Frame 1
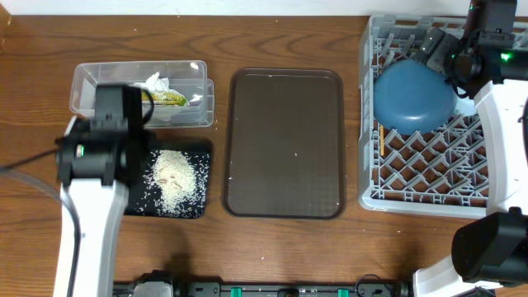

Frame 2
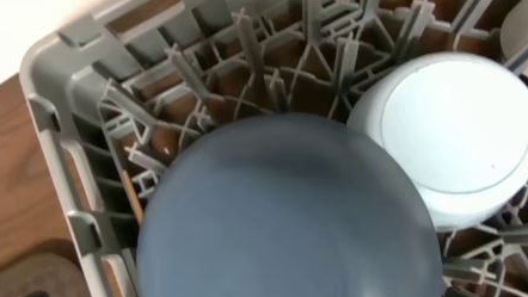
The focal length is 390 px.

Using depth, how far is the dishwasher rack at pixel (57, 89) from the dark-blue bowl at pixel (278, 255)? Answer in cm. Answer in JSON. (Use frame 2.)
{"value_cm": 22.6}
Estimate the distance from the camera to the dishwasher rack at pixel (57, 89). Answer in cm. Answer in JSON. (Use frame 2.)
{"value_cm": 30.9}
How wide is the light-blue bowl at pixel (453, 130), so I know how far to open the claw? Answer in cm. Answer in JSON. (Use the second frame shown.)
{"value_cm": 9.7}
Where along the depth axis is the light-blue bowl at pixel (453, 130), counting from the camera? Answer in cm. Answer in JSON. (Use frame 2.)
{"value_cm": 22.3}
